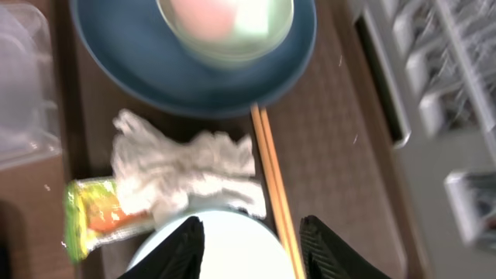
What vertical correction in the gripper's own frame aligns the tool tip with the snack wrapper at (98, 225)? down by 7.0 cm
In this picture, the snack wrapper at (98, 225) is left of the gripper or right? left
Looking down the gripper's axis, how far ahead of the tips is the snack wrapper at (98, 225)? 7.1 cm
